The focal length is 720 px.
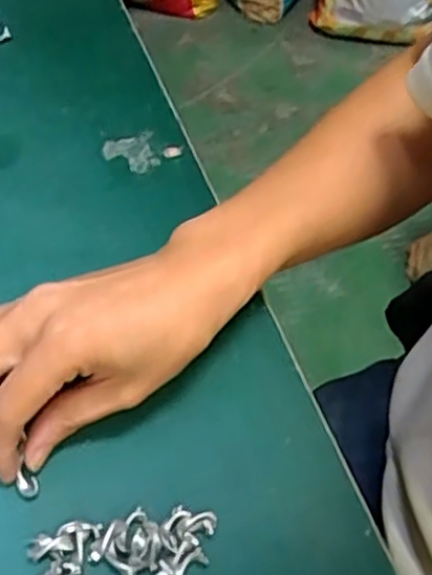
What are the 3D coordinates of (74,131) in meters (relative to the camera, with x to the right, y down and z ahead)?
(-0.086, -0.095, 0.437)

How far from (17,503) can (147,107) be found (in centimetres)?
25.6

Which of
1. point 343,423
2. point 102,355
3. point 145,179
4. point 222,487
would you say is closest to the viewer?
point 102,355

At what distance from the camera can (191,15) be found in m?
1.835

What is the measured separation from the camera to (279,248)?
0.338 m

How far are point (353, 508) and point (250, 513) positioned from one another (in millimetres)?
46

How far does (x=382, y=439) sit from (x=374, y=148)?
7.07 inches

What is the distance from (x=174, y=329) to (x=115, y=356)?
28 mm

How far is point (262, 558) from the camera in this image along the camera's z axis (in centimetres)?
30.0

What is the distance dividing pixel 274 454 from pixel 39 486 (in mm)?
104

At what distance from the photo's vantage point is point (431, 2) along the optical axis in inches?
65.97

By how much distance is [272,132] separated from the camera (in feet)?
5.105

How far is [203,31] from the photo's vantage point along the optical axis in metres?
1.779

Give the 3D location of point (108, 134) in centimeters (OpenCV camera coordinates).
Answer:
(-6.6, -9.3, 43.7)

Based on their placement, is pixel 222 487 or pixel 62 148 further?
pixel 62 148

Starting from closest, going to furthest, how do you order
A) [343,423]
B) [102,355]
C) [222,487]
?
[102,355] → [222,487] → [343,423]

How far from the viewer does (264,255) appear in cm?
33.2

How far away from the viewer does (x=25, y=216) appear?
398mm

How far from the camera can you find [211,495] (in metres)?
0.313

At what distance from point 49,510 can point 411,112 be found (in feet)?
0.860

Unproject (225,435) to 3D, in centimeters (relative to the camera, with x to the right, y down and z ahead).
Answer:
(0.4, 6.7, 32.8)

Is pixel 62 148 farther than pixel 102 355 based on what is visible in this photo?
Yes
